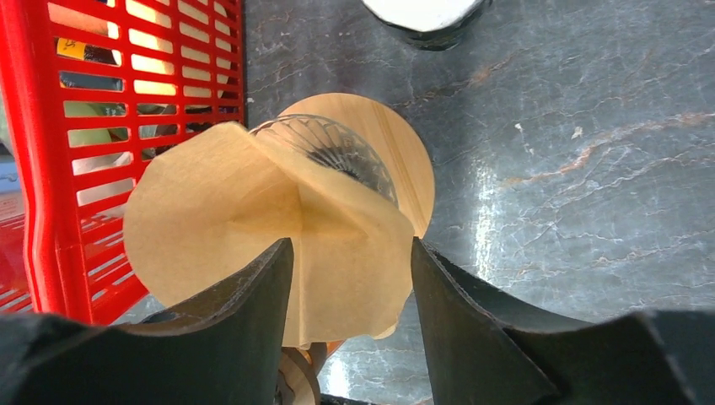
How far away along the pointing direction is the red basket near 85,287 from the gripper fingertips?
around 0.9cm

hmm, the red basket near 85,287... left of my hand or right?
left

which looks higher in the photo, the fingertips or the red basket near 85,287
the fingertips

